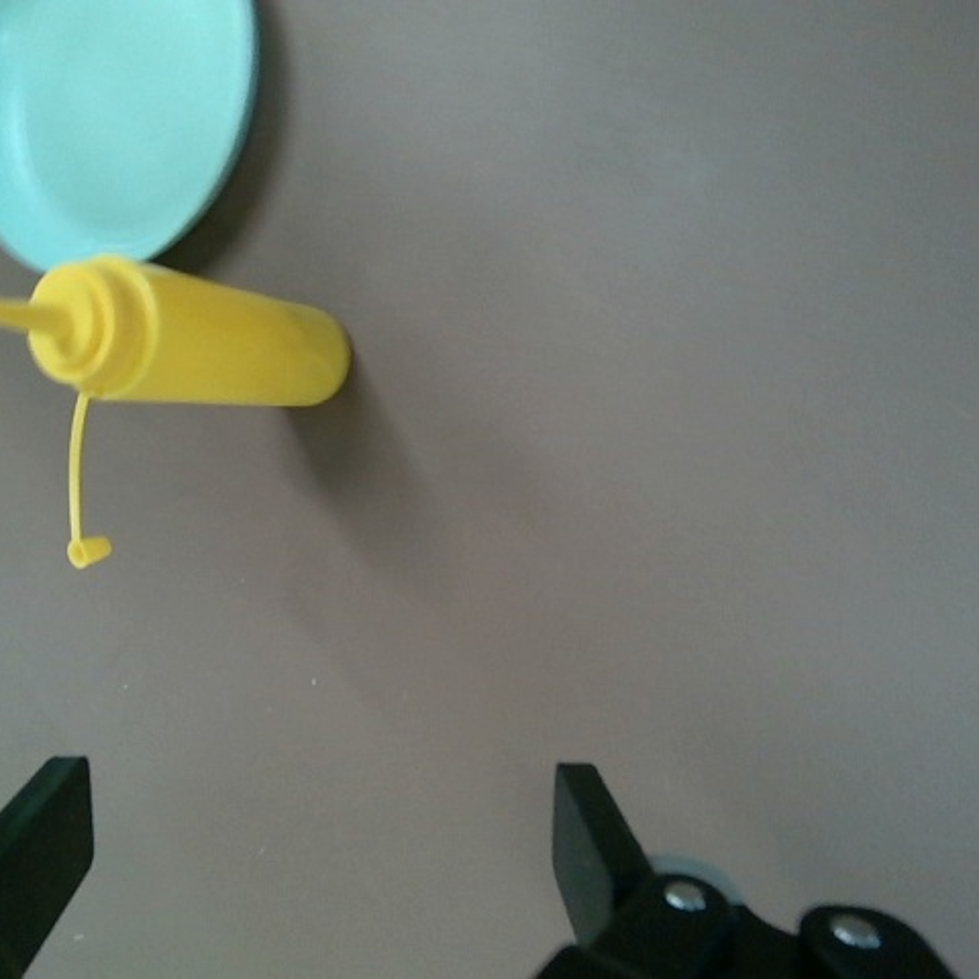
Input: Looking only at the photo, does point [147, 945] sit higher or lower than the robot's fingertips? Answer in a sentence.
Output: Point [147, 945] is lower in the photo.
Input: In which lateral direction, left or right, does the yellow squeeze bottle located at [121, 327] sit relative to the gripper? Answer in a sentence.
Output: With respect to the fingers, the yellow squeeze bottle located at [121, 327] is located on the left.
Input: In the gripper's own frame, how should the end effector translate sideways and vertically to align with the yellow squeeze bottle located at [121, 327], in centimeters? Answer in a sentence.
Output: The alignment correction needed for the yellow squeeze bottle located at [121, 327] in the gripper frame is 6.9 cm to the left and 10.1 cm up.
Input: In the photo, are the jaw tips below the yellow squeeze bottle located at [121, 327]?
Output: Yes.
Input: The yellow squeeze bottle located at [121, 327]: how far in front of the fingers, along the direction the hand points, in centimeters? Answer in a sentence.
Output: The gripper's remaining advance to be level with the yellow squeeze bottle located at [121, 327] is 9.4 cm.
